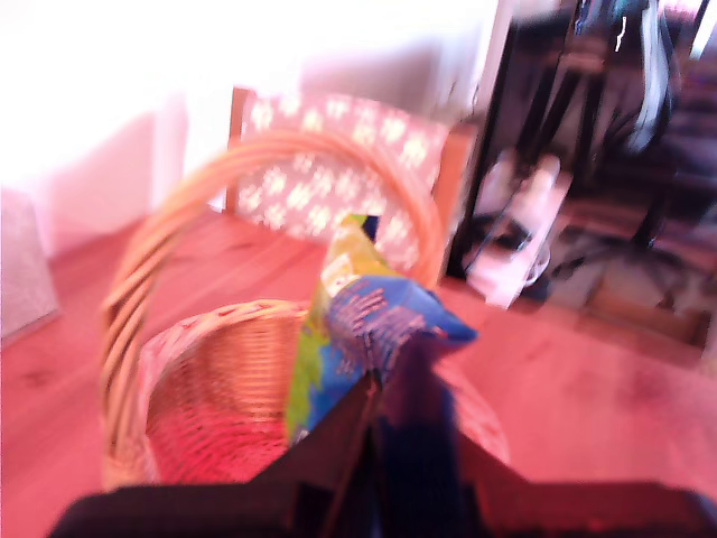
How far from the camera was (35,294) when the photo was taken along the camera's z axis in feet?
1.529

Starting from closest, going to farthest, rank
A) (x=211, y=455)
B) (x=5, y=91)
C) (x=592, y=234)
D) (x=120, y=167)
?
1. (x=211, y=455)
2. (x=5, y=91)
3. (x=120, y=167)
4. (x=592, y=234)

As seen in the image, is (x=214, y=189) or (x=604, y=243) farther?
(x=604, y=243)

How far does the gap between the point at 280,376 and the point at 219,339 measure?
0.185 ft

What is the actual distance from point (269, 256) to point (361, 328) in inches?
20.11

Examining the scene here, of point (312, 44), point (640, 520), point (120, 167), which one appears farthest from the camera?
point (312, 44)

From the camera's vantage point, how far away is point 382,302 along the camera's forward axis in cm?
12.8

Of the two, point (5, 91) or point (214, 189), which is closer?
point (214, 189)

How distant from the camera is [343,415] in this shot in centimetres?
10.4

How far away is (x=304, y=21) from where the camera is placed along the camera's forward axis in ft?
2.663

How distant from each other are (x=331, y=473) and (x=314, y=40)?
881 mm

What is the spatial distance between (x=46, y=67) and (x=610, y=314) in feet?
5.035

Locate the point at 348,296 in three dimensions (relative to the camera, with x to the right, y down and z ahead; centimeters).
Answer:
(-0.5, 0.6, 14.1)

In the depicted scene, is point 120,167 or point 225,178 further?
point 120,167

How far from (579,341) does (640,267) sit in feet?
4.723

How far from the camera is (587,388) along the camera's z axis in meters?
0.457

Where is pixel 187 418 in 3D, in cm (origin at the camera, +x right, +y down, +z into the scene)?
(-11.4, 9.1, 32.4)

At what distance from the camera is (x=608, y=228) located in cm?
194.6

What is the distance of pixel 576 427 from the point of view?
0.417 metres

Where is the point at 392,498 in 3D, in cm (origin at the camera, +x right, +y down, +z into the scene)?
(0.4, 3.6, 8.2)

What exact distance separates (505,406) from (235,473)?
0.225 metres

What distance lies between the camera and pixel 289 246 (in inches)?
25.53

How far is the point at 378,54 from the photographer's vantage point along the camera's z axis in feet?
3.514
